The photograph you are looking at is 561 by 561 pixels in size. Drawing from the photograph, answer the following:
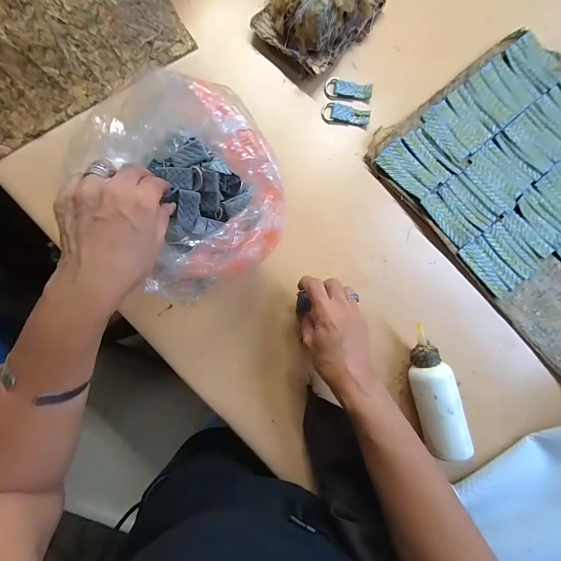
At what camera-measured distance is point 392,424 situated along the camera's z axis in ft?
0.851

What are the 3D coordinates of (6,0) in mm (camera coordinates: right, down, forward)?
(-299, -307, 313)

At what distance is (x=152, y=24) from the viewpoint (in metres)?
0.356

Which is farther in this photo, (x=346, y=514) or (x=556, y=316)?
(x=556, y=316)

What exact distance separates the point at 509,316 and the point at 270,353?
30.1 cm

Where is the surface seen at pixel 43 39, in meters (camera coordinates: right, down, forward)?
(-0.272, -0.278, 0.329)

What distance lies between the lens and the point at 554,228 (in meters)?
0.362

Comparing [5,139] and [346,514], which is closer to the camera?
[346,514]

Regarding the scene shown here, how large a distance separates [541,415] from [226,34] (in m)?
0.627

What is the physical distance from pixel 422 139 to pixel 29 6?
479mm

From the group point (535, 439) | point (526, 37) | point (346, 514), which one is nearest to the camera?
point (346, 514)

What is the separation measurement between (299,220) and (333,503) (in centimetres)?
31.4

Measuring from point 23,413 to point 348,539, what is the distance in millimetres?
293

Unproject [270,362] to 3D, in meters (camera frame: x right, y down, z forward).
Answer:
(-0.013, 0.099, 0.347)

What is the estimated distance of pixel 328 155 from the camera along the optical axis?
0.369 m

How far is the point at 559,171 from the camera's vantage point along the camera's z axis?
1.210ft

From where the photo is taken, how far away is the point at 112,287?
0.657ft

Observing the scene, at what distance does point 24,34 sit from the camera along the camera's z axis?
1.061 ft

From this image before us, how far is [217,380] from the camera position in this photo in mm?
344

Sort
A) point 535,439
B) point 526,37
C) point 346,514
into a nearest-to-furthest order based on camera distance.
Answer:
point 346,514
point 535,439
point 526,37

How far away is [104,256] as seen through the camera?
0.194 metres

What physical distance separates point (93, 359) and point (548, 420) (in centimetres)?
50.7
